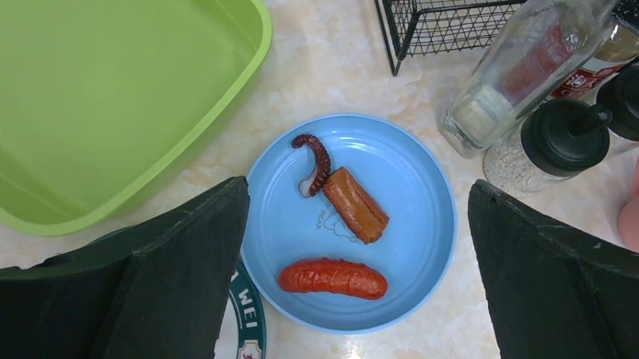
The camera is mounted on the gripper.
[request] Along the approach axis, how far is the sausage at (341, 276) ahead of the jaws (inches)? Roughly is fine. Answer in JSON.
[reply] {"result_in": 2}
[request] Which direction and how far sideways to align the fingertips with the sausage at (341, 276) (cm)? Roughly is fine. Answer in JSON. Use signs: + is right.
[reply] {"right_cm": -1}
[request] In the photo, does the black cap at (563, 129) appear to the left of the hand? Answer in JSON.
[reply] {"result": false}
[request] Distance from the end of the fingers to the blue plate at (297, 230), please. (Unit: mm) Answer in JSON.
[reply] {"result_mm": 241}
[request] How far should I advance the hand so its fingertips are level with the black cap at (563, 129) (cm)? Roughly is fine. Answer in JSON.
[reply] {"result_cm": 12}
